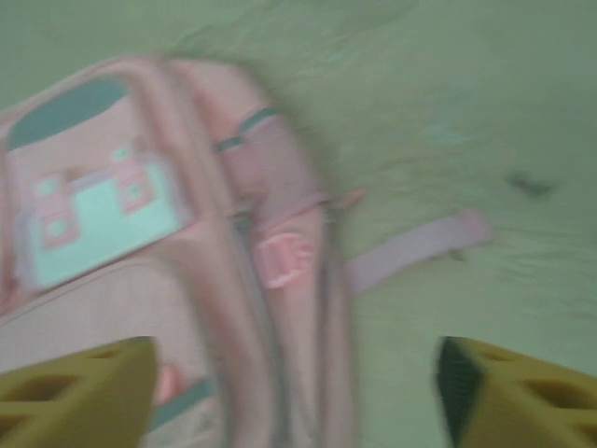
how much do i slide the jaws over and up or down so they're lined up on the teal strip at 174,408
6.9 cm left; 10.2 cm down
What forward distance along the tool axis separates the fingertips from the teal strip at 174,408?
6.2 cm
